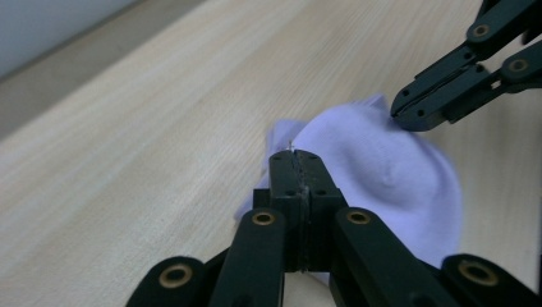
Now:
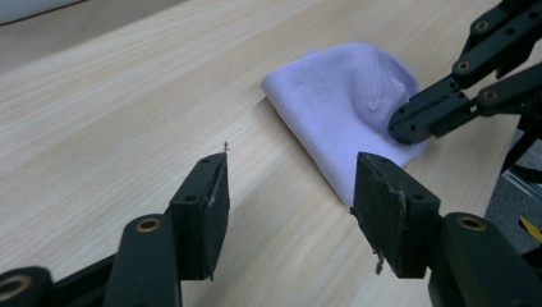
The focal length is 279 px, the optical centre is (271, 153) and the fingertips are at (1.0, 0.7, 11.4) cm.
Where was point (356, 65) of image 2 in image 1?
[344, 138]
